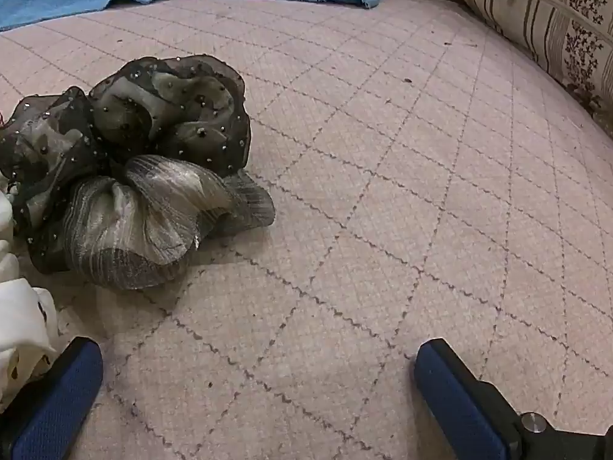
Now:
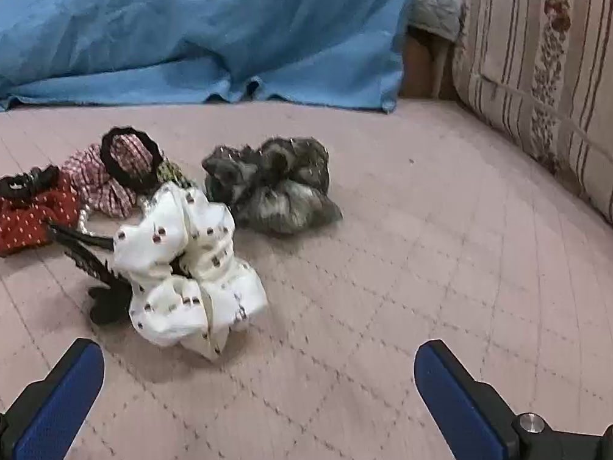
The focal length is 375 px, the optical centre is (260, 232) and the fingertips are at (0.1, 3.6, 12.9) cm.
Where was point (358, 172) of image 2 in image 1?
[321, 100]
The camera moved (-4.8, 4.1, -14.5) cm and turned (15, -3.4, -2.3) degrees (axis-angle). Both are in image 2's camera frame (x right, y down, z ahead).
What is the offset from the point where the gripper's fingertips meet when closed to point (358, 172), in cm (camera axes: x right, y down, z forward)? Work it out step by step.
Same point in image 1: (321, 100)
Lens distortion: small
Without the rotation = (321, 100) rotated by (-15, 3.4, 2.3) degrees = (343, 205)
Shift in y = 205 - 172 = 33 px
Pixels from centre = 205 - 232 = -27 px
Depth = (focal length * move down - pixels from centre * move ahead) / shift = (375 * 4.1 - (-27) * (-14.5)) / 33 = (1537.5 - 391.5) / 33 = 1146 / 33 = 34.7 cm
Right of the camera: about 9.4 cm
Down from the camera: about -5.7 cm
From the fingertips = (right, down, depth) - fingertips = (9.4, -5.7, 34.7) - (0.1, 3.6, 12.9) = (9.3, -9.3, 21.8) cm
Between the fingers? no
